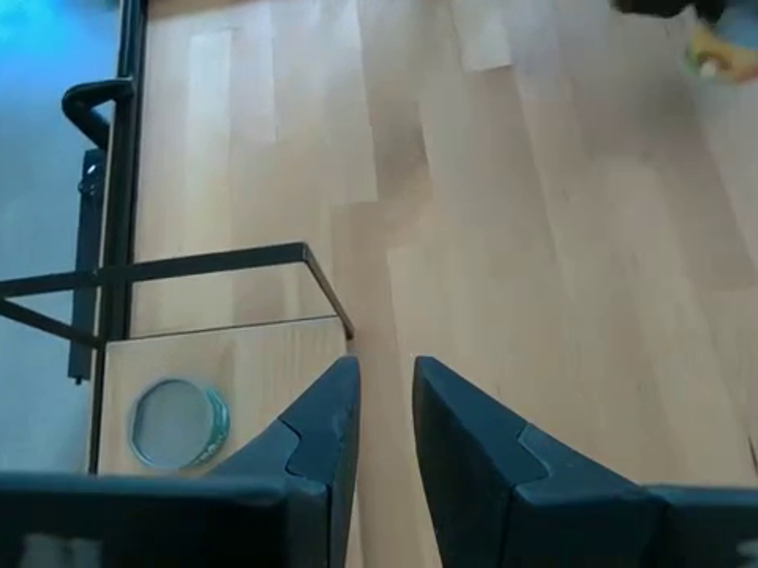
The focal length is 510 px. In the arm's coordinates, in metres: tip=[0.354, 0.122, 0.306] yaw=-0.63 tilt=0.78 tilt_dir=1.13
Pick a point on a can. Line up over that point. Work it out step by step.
Can: at (736, 44)
Going straight down, the gripper lands at: (428, 472)
Error right in the image ≈ 0.239 m
Error up in the image ≈ 0.272 m
Image right, in the arm's axes = (cos(yaw), sin(yaw)) = (cos(-0.63), sin(-0.63)) = (0.808, -0.589)
Image up, in the arm's axes = (-sin(yaw), cos(yaw)) = (0.589, 0.808)
Move = error right × image right + error up × image up = 0.239 × (0.808, -0.589) + 0.272 × (0.589, 0.808) = (0.353, 0.079) m
Goal = tip + move = (0.354, 0.122) + (0.353, 0.079) = (0.707, 0.201) m
Length of the move = √(0.353² + 0.079²) = 0.362 m
Lined up before the move (within 0.02 m)? 0.362 ≥ 0.02, so no
